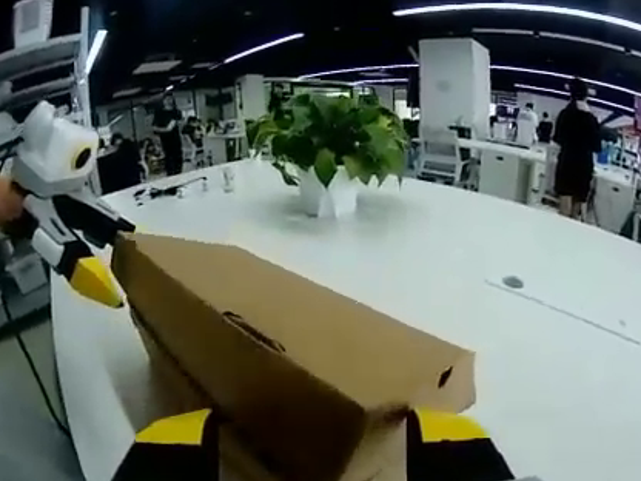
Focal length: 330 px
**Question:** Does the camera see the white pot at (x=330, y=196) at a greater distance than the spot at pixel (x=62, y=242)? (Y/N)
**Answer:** Y

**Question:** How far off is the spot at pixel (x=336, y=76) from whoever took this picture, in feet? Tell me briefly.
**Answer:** Approximately 20.8 feet.

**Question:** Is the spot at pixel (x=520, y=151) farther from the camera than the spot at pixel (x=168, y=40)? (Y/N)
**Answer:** N

